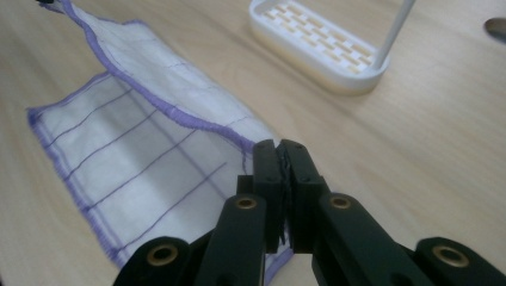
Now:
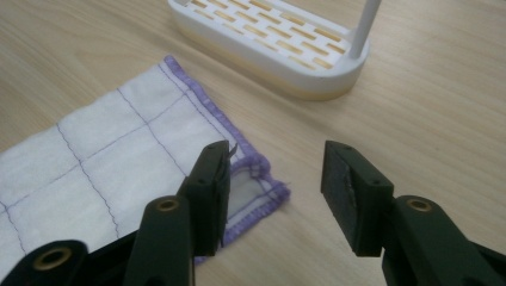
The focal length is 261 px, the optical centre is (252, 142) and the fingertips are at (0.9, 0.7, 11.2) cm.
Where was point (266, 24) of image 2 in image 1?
[317, 37]
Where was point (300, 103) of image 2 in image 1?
[334, 95]
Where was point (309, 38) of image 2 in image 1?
[347, 52]
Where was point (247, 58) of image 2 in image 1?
[301, 60]
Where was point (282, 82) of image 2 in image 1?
[323, 79]
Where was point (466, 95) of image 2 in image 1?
[454, 106]
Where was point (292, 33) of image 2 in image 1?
[335, 47]
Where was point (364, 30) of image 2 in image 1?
[385, 49]
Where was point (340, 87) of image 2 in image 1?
[364, 87]
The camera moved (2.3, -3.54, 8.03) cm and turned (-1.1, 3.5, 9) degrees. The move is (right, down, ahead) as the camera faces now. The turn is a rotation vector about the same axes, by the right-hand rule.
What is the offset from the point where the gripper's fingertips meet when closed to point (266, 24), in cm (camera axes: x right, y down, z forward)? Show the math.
Match in image 1: (317, 37)
Lens distortion: small
Corrected for the turn = (317, 37) rotated by (1.1, -3.5, -9) degrees = (283, 25)
Parallax in x = 283 − 266 = 17 px
Pixels from centre = 283 − 252 = 31 px
Depth = (focal length × move right − pixels from centre × move ahead) / parallax = (261 × 2.3 − 31 × 8.03) / 17 = (600.3 − 248.93) / 17 = 351.37 / 17 = 20.7 cm
Right of the camera = (x − centre x) × depth / focal length = (266 − 252) × 20.7 / 261 = 1.1 cm
Down from the camera = (y − centre y) × depth / focal length = (24 − 142) × 20.7 / 261 = -9.4 cm
From the fingertips = (right, down, depth) − fingertips = (1.1, -9.4, 20.7) − (0.9, 0.7, 11.2) = (0.2, -10.1, 9.5) cm
Is that point where the fingertips would close? no
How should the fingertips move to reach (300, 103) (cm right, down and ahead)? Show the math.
Match in image 1: (334, 95)
Lens distortion: small
Corrected for the turn = (334, 95) rotated by (1.1, -3.5, -9) degrees = (309, 80)
Parallax in y = 80 − 103 = -23 px
Pixels from centre = 80 − 142 = -62 px
Depth = (focal length × move down − pixels from centre × move ahead) / parallax = (261 × (-3.54) − (-62) × 8.03) / (-23) = (-923.94 − (-497.86)) / (-23) = -426.08 / (-23) = 18.5 cm
Right of the camera = (x − centre x) × depth / focal length = (300 − 252) × 18.5 / 261 = 3.4 cm
Down from the camera = (y − centre y) × depth / focal length = (103 − 142) × 18.5 / 261 = -2.8 cm
From the fingertips = (right, down, depth) − fingertips = (3.4, -2.8, 18.5) − (0.9, 0.7, 11.2) = (2.5, -3.5, 7.3) cm
Is that point where the fingertips would close? no
